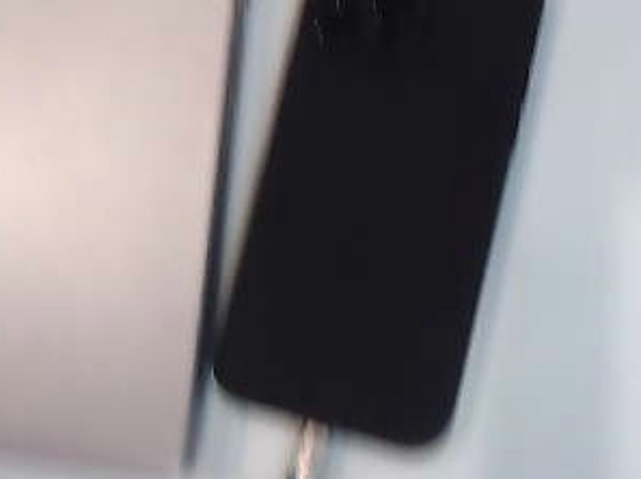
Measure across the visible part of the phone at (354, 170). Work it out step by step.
Physical size ≈ 7.8 cm
Edge pixels: (268, 150), (497, 204)
Apparent size = √((497 − 268)² + (204 − 150)²) = 235 px
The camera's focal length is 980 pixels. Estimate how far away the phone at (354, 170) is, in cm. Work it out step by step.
Distance from the camera = focal length × physical size / apparent size = 980 × 7.8 / 235 = 32.5 cm
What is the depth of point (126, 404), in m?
0.316
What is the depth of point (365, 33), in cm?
32.8
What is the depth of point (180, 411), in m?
0.312
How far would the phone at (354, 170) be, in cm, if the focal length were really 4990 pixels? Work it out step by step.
Distance from the camera = focal length × physical size / apparent size = 4990 × 7.8 / 235 = 165.6 cm
